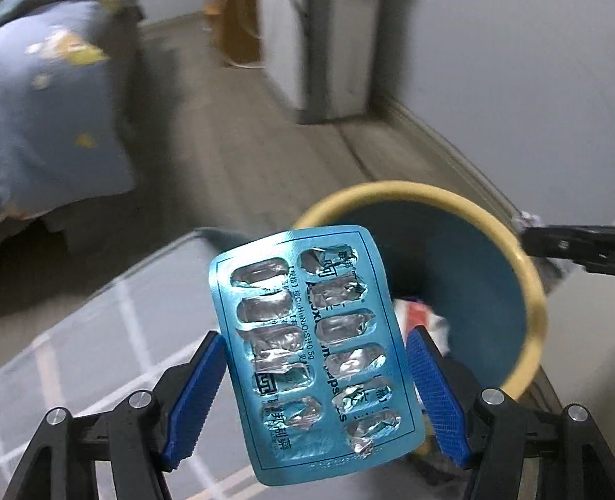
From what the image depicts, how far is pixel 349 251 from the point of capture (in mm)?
125

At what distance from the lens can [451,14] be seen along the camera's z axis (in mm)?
522

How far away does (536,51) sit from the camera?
0.38 m

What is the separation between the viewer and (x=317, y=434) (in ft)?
0.34

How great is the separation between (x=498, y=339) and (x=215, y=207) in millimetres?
609

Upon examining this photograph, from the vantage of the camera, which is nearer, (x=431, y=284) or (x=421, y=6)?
(x=431, y=284)

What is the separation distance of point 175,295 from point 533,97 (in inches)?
26.27

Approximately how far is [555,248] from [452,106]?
66.3 cm

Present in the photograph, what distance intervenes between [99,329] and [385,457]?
0.30m

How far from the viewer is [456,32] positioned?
537mm

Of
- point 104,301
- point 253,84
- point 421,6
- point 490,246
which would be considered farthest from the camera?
point 253,84

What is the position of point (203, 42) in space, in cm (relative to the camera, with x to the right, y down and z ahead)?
(-65.2, -128.5, 158.6)

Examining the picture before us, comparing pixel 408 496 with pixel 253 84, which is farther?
pixel 253 84

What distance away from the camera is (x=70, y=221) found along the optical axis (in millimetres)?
506

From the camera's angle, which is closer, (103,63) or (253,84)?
(103,63)

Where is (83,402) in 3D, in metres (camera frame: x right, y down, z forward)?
(-0.218, 0.145, 0.223)

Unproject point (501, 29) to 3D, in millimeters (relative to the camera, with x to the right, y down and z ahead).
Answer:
(379, -441, 427)

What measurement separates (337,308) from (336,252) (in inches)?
0.86

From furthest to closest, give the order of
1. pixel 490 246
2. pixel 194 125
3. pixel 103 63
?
pixel 194 125 → pixel 103 63 → pixel 490 246

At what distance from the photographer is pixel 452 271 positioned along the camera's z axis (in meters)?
0.38

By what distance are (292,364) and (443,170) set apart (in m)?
0.79

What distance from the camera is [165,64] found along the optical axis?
4.472 ft

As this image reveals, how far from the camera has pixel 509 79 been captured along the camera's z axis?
47.3cm
